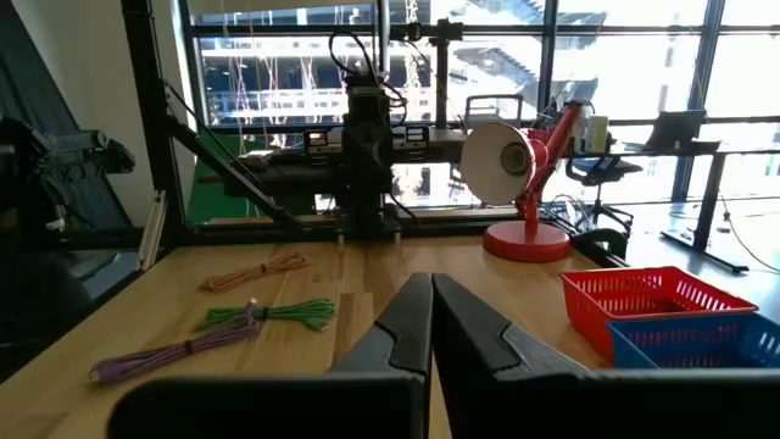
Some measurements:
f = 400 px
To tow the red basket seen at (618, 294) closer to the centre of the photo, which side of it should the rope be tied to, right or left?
left
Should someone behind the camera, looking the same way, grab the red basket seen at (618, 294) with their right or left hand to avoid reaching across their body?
right
